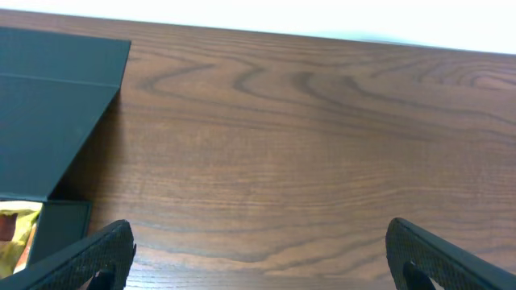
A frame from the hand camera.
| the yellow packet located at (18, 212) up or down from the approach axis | down |
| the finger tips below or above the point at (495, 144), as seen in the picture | below |
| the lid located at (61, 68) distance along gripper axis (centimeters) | 31.7 |
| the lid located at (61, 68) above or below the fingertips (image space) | above |
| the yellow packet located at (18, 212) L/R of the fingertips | left |
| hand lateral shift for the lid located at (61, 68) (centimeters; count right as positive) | -28.7 |
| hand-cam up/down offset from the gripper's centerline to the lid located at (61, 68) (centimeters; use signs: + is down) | -1.4 |
